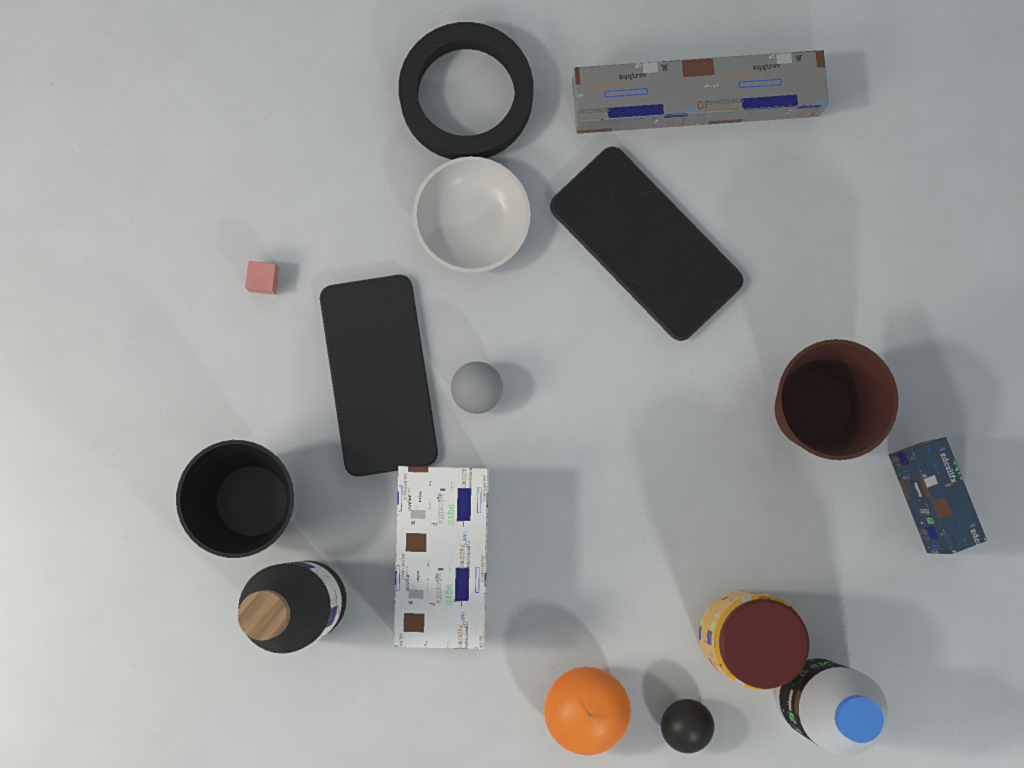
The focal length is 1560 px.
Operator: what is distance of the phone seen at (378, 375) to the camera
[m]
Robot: 1.196 m.
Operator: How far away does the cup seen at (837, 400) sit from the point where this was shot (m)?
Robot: 1.202 m.
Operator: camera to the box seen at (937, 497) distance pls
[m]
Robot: 1.132 m.
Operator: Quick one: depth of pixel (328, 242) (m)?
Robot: 1.214 m.
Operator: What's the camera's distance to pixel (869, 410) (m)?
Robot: 1.165 m.
